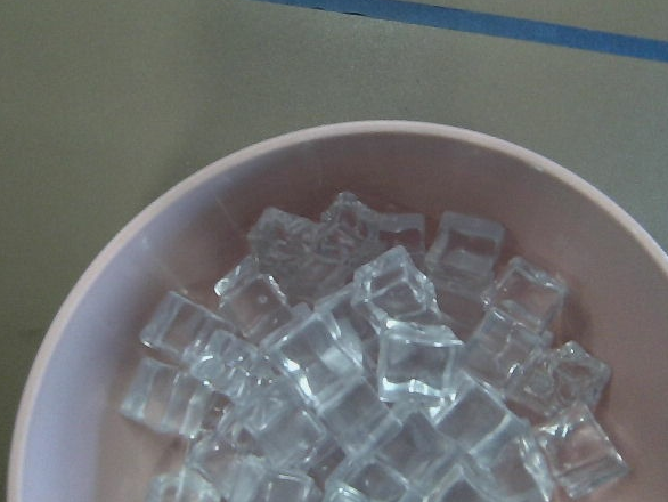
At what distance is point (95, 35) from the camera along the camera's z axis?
241 millimetres

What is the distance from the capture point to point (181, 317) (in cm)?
18.9

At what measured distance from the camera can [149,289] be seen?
6.87 inches

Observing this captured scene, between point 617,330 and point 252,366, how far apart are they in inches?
4.91

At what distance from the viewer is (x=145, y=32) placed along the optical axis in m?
0.24

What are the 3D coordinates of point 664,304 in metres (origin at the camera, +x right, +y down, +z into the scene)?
(0.096, 0.015, 0.155)

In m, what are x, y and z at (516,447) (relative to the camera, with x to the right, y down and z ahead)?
(0.064, 0.068, 0.185)

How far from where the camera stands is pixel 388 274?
188 millimetres

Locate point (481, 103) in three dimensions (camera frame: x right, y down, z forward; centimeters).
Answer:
(6.9, -6.9, 24.7)

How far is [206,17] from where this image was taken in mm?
244

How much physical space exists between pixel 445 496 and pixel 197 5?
0.23 m

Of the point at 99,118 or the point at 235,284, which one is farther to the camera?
the point at 99,118

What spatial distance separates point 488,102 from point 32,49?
213 millimetres

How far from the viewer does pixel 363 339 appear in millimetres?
184

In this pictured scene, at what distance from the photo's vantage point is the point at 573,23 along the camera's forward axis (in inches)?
9.86

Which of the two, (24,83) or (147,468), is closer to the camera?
(147,468)

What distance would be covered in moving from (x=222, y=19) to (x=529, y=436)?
218mm

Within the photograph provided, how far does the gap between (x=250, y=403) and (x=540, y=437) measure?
4.03 inches

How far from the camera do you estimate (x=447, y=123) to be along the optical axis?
9.70 inches

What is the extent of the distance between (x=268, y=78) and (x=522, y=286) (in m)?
0.14
